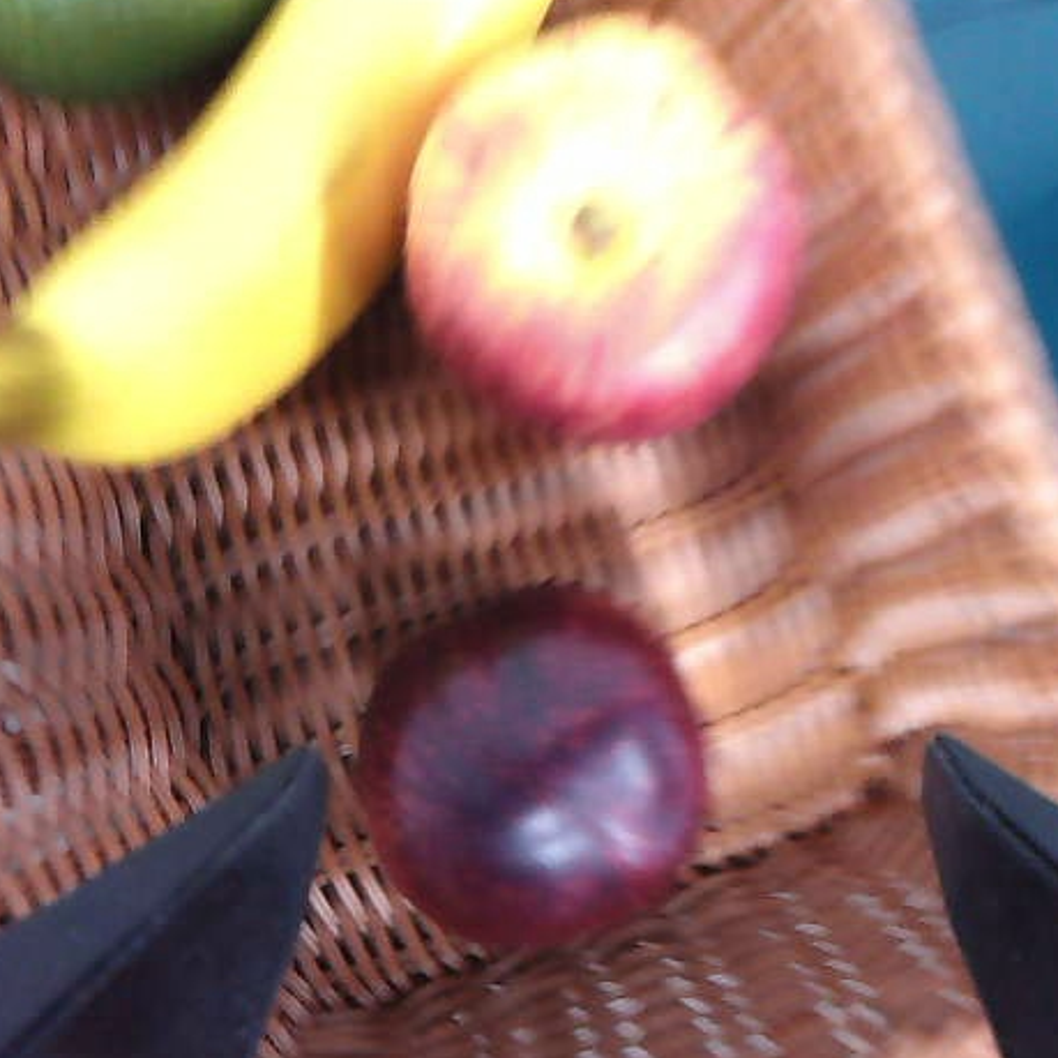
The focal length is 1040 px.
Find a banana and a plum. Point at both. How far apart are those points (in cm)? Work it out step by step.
Banana: at (222, 266), depth ≈ 16.8 cm
Plum: at (533, 761), depth ≈ 15.4 cm
Gap in the image plane ≈ 9.2 cm
Depth gap = 16.8 − 15.4 = 1.4 cm
Straight-line distance = √(gap in the image plane² + depth gap²) = √(9.2² + 1.4²) = 9.3 cm
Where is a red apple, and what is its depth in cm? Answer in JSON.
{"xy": [600, 222], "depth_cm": 16.3}
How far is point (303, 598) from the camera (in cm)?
21.5
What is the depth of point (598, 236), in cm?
16.3
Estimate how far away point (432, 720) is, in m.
0.16
